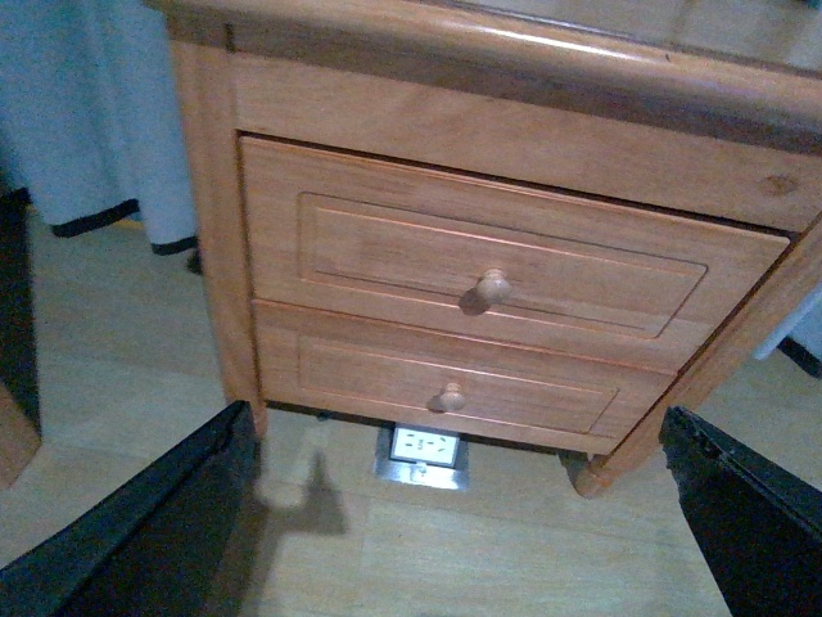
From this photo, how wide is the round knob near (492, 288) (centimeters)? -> 2.3 cm
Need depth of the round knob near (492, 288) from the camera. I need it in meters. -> 0.362 m
